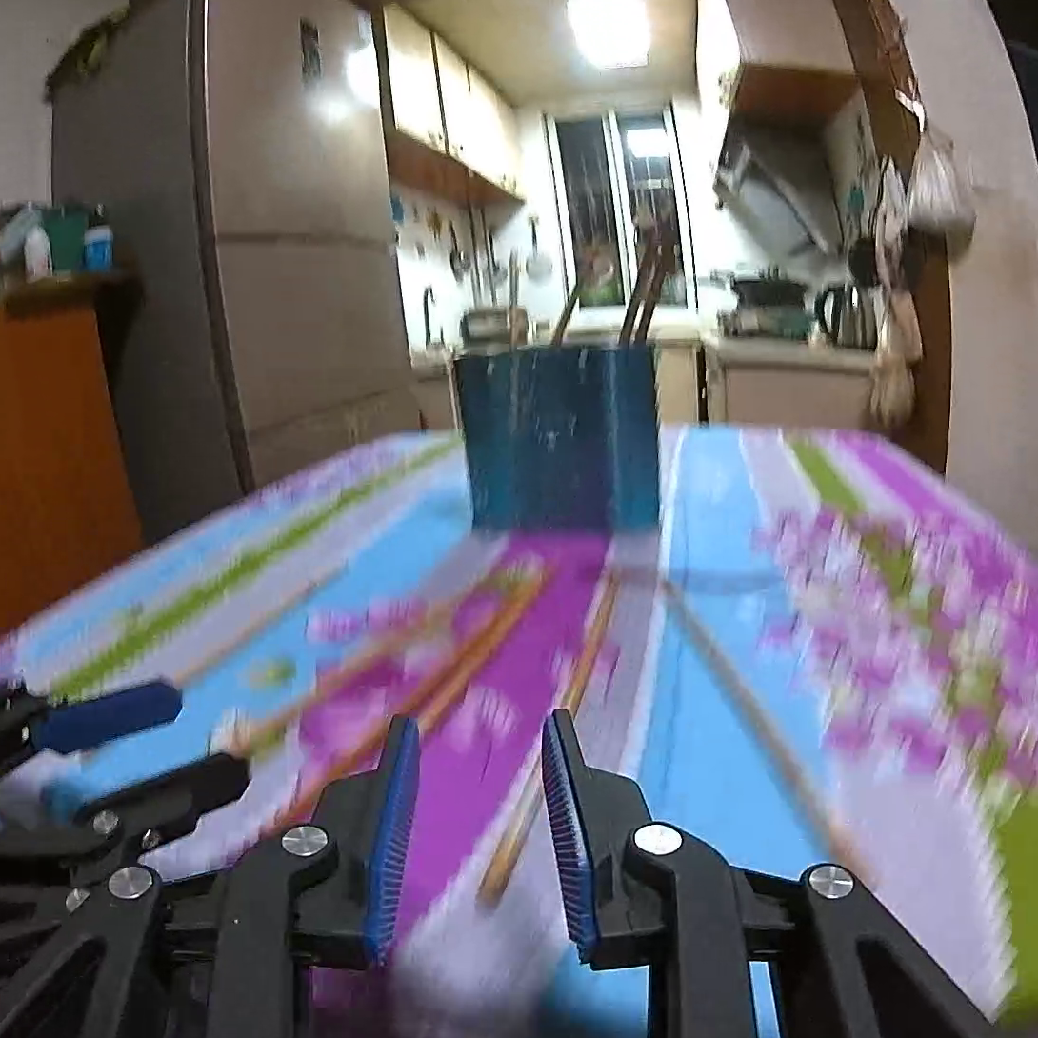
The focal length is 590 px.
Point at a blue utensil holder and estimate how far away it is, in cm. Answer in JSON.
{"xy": [561, 426], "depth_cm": 38.9}
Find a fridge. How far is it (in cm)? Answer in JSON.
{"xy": [222, 125], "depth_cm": 69.9}
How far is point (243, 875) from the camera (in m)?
0.068
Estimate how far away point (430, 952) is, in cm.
13.8
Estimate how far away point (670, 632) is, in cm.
28.1
